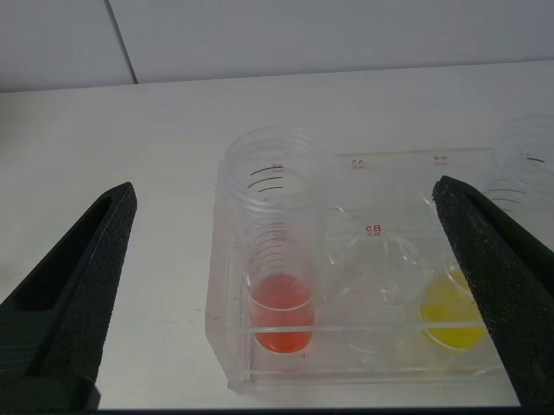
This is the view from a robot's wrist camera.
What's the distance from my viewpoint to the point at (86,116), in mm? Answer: 313mm from the camera.
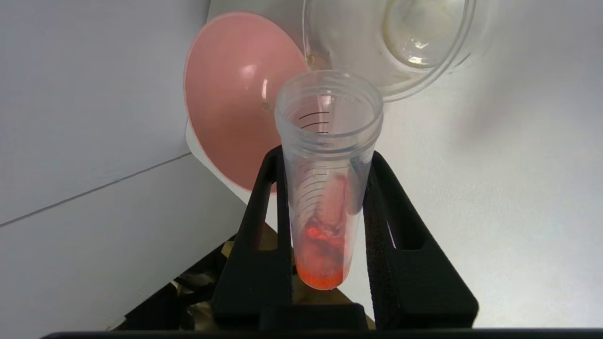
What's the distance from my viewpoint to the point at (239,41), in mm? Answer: 266mm from the camera.
